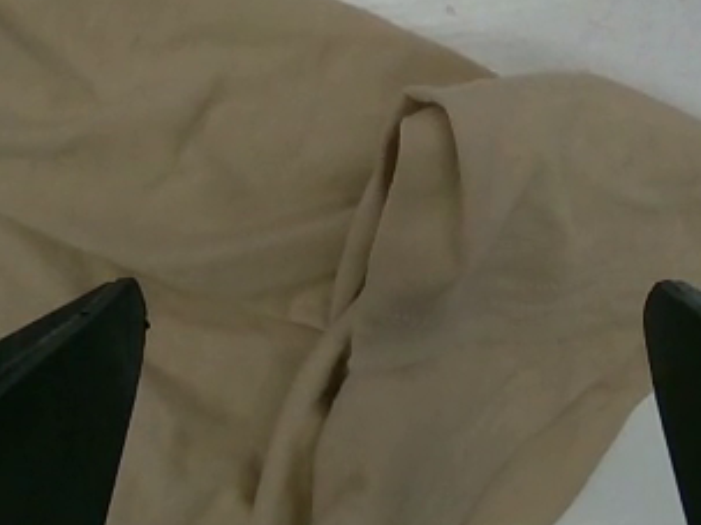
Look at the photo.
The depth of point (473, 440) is 0.26 metres.
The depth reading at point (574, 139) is 0.22 metres.
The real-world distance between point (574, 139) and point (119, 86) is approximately 0.13 metres.
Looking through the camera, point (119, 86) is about 0.26 metres away.
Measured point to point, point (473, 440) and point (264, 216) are 0.09 metres apart.
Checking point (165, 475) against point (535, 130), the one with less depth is point (535, 130).
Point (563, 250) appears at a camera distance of 0.24 metres.
